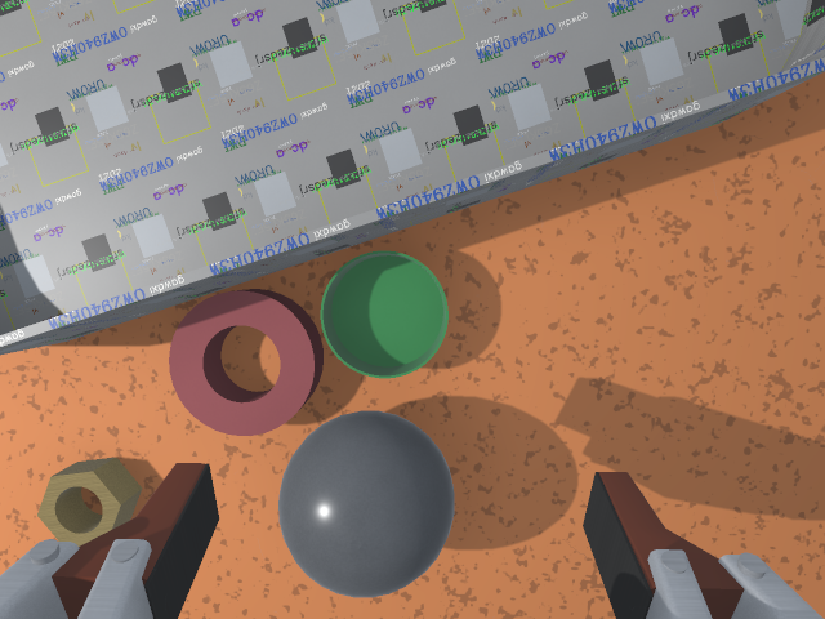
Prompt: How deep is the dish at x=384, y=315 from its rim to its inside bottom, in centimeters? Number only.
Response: 1.6

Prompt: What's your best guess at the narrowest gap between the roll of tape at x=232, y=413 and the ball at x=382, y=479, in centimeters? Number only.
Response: 1.1

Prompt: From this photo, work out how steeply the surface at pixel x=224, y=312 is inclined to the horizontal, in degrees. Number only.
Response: 0

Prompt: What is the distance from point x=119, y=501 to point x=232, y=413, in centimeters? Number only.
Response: 6.4

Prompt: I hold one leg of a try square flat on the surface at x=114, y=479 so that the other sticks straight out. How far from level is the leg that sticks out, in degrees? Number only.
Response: 0

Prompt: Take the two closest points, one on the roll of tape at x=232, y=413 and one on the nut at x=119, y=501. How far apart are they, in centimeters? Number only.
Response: 5.0

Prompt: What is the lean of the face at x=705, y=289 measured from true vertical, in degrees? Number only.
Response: 90

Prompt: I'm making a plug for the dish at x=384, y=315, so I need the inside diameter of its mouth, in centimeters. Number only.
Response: 4.9

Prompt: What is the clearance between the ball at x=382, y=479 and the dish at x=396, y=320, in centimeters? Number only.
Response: 1.3

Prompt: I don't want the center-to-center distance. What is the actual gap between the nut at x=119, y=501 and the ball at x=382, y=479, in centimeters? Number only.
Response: 7.5

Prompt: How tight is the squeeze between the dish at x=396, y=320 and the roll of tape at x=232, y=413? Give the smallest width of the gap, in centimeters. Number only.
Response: 0.7

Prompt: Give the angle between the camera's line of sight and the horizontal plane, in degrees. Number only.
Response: 85

